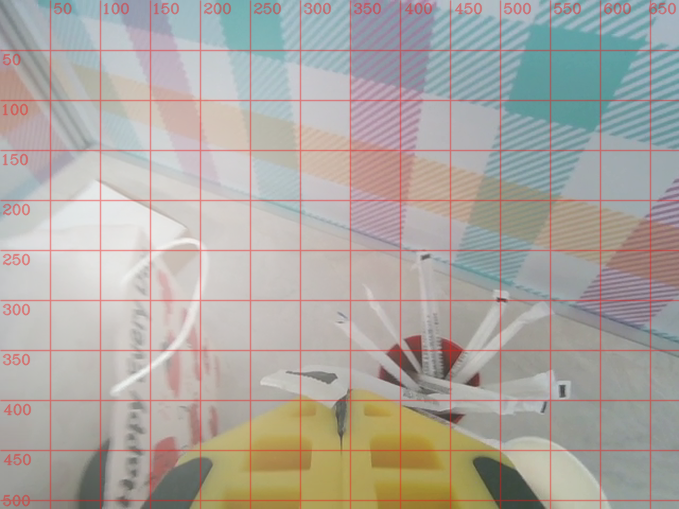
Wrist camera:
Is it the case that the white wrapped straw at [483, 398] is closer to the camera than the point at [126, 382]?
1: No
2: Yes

1

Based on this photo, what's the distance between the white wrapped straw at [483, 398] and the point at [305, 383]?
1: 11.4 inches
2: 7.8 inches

1

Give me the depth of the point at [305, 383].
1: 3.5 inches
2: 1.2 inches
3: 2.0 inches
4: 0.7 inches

1

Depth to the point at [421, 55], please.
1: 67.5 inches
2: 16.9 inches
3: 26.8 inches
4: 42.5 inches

2

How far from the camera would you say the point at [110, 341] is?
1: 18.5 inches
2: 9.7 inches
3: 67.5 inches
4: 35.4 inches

1

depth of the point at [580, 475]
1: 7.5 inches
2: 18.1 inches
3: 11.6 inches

3

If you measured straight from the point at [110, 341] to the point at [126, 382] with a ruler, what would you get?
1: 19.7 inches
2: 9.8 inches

2

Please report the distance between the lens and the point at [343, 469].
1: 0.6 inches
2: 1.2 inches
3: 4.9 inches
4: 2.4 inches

4

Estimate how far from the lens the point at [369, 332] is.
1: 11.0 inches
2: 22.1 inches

2

